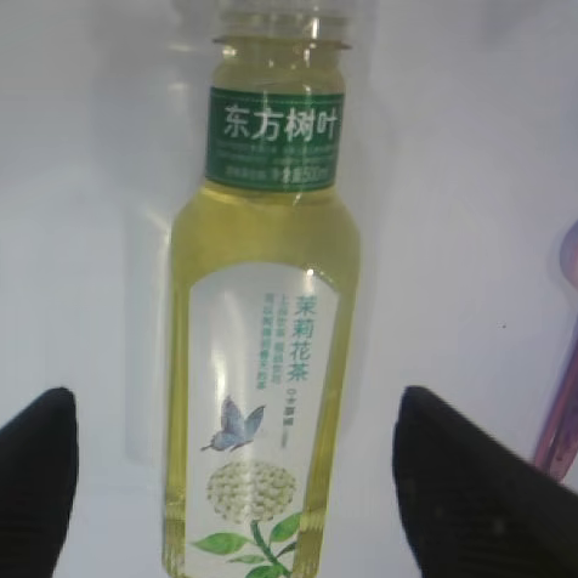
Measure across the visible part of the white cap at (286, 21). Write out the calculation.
Real size ≈ 4.2 cm
Opposite edges: (220, 21), (346, 21)
Size in the image = 346 - 220 = 126 px
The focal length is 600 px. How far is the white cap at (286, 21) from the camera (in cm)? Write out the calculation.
Depth = focal length × real size / size in the image = 600 × 4.2 / 126 = 20.0 cm
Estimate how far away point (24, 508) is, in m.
0.093
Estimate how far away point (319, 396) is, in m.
0.182
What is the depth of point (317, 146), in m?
0.168
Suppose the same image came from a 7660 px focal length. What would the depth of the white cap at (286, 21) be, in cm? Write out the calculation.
Depth = focal length × real size / size in the image = 7660 × 4.2 / 126 = 255.3 cm
